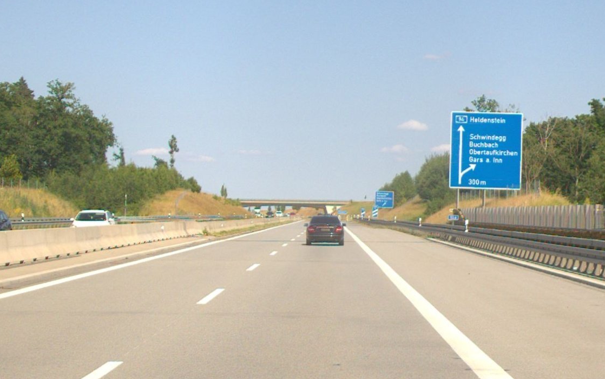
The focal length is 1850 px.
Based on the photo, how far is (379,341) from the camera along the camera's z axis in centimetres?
2124

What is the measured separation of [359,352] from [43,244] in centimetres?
2830

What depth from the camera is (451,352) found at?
1985 cm

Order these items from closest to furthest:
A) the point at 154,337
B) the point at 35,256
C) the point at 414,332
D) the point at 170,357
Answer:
1. the point at 170,357
2. the point at 154,337
3. the point at 414,332
4. the point at 35,256

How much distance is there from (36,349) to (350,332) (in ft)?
16.7

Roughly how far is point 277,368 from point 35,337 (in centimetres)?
485

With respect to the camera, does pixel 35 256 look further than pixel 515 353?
Yes

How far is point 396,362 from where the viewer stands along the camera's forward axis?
1846 cm

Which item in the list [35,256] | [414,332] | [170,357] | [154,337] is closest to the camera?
[170,357]

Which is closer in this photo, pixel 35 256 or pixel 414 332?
pixel 414 332

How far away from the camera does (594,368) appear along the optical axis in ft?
58.1

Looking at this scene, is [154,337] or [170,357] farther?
[154,337]

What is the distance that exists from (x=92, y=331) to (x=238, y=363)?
4.88 m

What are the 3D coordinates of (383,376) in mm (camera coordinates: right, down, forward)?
(746, 1692, 16924)

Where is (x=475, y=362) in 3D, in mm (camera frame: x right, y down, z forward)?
(1729, 1717, 18506)

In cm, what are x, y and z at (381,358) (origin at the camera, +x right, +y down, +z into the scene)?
(81, 172, 1898)

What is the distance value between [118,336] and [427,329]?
14.0ft

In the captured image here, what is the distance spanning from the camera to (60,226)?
5033 cm

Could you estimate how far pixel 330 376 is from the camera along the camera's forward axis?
55.4 feet

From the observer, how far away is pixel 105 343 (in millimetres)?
20490

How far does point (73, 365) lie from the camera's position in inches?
701

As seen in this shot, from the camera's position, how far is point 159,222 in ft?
253

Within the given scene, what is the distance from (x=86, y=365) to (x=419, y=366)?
3.22m
